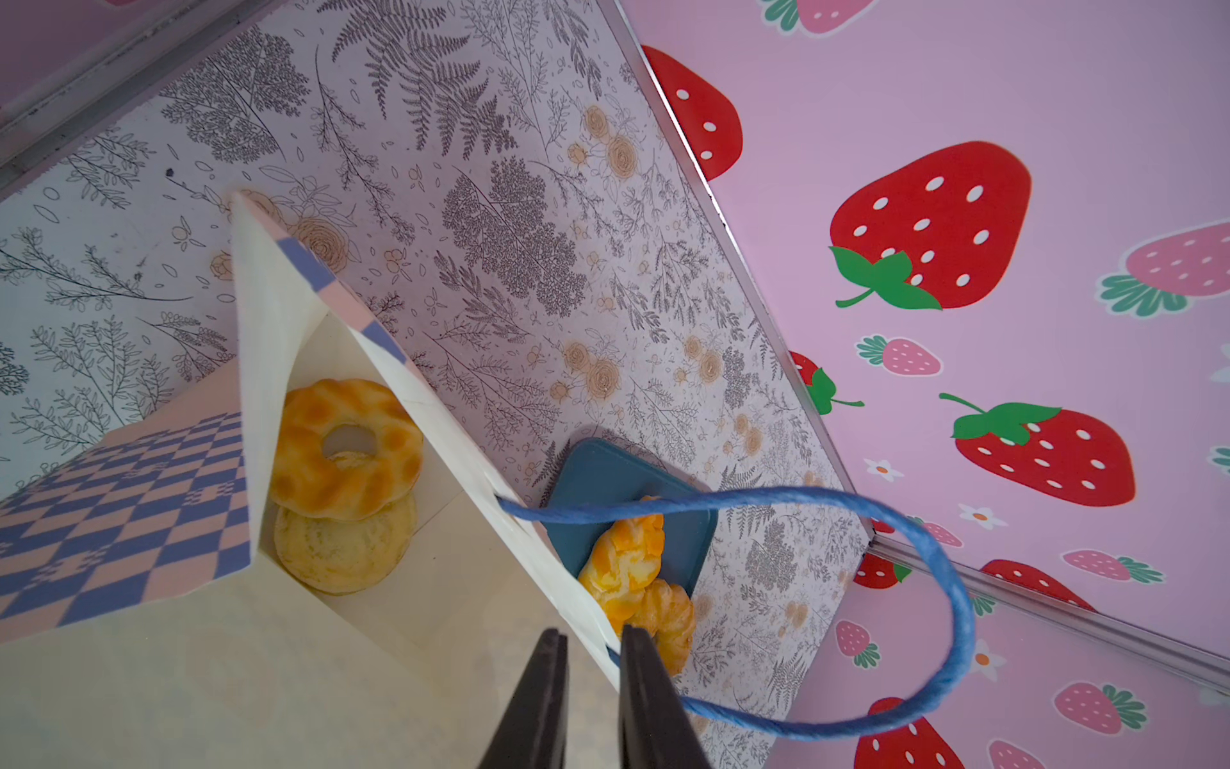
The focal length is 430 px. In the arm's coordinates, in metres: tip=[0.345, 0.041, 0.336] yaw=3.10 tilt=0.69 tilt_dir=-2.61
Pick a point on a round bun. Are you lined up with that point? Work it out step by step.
Round bun: pixel (318, 487)
Going straight down, the gripper lands at: (392, 436)
Gap right in the picture ≈ -0.047 m
Gap up in the picture ≈ -0.024 m
Picture right, in the arm's axes = (cos(yaw), sin(yaw)) = (cos(3.10), sin(3.10)) = (-0.999, 0.042)
Picture up, in the arm's axes = (-sin(yaw), cos(yaw)) = (-0.042, -0.999)
Move = gap right × picture right + gap up × picture up = -0.047 × (-0.999, 0.042) + (-0.024) × (-0.042, -0.999) = (0.048, 0.022) m
New position = tip + move = (0.345, 0.041) + (0.048, 0.022) = (0.393, 0.063) m
Distance to move = √(0.048² + 0.022²) = 0.053 m
Lined up (within 0.02 m)? 0.053 ≥ 0.02, so no
